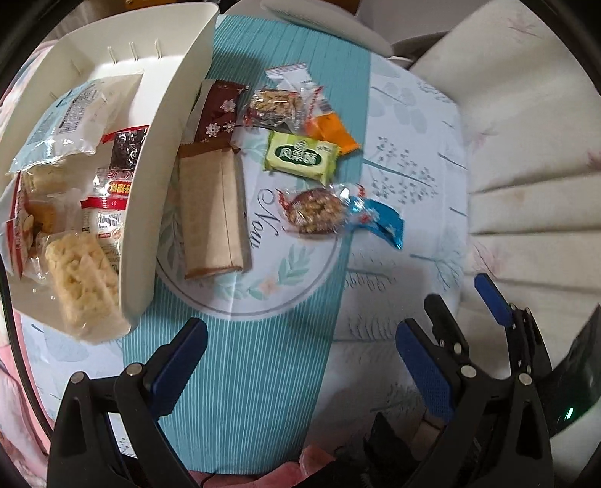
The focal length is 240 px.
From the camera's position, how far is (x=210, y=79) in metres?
0.197

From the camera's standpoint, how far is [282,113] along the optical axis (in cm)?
19.8

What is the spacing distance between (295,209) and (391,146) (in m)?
0.164

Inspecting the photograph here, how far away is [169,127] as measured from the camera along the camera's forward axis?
150 mm

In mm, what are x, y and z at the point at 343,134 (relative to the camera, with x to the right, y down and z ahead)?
(45, -118, 231)

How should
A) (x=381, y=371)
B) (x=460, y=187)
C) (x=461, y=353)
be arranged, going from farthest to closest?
(x=460, y=187), (x=381, y=371), (x=461, y=353)

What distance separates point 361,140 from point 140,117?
0.256 metres

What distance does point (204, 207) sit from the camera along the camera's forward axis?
196mm

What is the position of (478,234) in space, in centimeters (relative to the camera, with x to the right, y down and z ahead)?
(27.5, -1.9, 28.9)

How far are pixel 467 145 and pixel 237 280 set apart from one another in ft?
1.396

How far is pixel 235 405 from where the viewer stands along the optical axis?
0.209m

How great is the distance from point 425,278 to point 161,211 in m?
0.316

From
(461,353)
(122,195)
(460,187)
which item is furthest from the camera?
(460,187)

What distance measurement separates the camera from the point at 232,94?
0.655 feet

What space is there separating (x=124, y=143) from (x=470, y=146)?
492 mm

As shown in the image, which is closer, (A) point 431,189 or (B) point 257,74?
(B) point 257,74

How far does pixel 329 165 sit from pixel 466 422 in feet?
0.714

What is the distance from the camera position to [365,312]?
254 millimetres

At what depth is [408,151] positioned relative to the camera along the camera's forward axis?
277mm

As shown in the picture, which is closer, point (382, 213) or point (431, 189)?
point (382, 213)

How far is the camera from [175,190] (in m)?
0.199

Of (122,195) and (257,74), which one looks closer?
(122,195)

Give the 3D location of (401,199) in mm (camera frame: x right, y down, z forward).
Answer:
(125, -56, 270)
